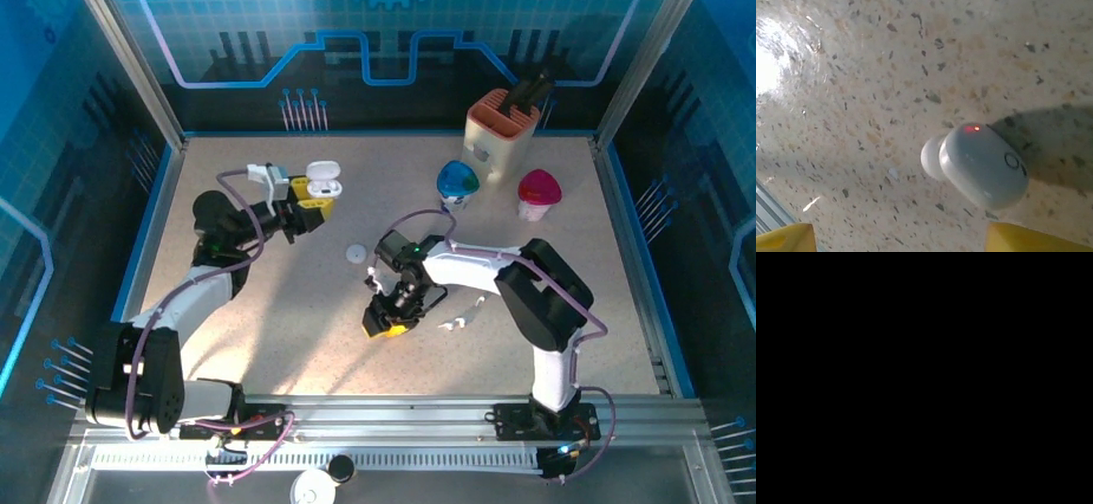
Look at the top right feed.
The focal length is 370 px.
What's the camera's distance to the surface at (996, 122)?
Roughly 3.5 in.

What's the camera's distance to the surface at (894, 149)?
Roughly 4.6 in.

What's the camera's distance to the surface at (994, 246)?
Roughly 3.5 in.

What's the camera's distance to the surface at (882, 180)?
Roughly 5.1 in.

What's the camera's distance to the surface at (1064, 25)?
Roughly 2.7 in.

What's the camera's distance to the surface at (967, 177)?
Roughly 3.2 in.

